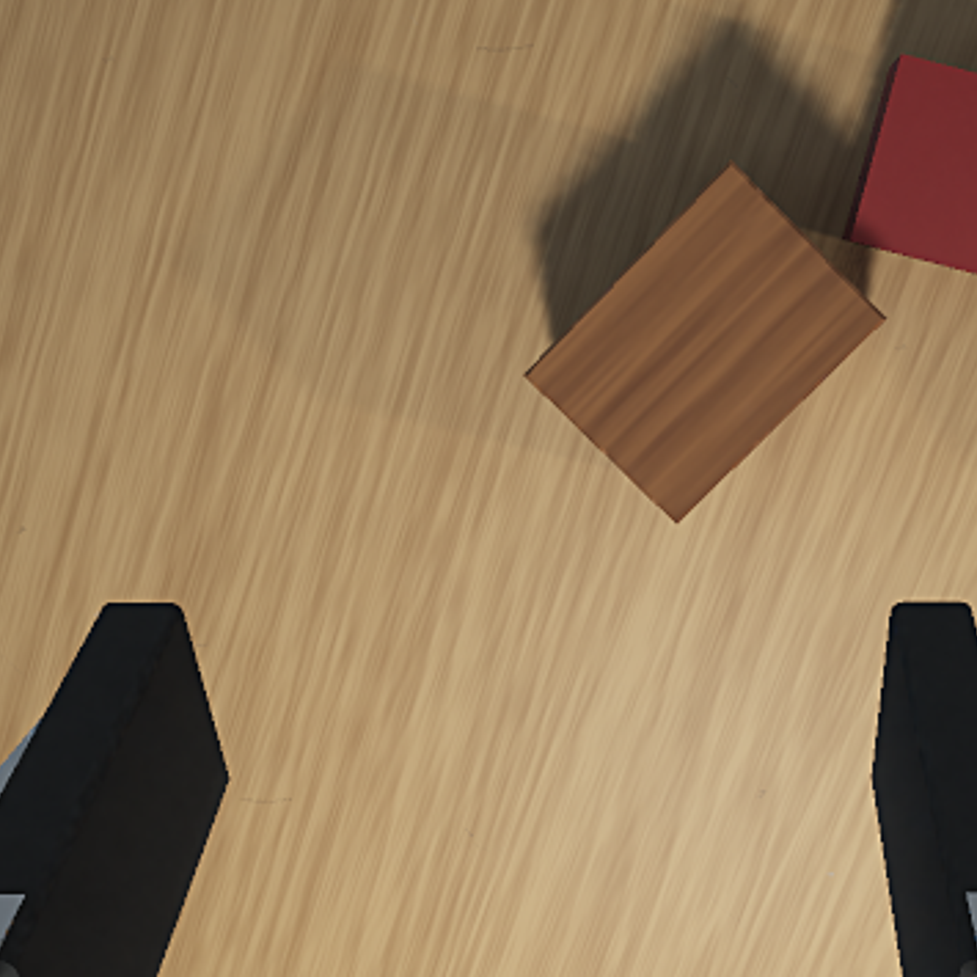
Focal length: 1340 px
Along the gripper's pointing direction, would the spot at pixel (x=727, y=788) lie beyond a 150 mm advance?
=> yes
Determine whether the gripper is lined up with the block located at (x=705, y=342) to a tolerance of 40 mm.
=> no
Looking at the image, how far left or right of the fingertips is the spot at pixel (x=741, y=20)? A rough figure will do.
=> right by 25 mm
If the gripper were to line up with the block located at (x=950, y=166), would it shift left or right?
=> right
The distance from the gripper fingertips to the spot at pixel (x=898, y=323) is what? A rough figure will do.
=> 270 mm
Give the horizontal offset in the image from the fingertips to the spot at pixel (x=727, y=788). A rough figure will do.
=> right by 23 mm
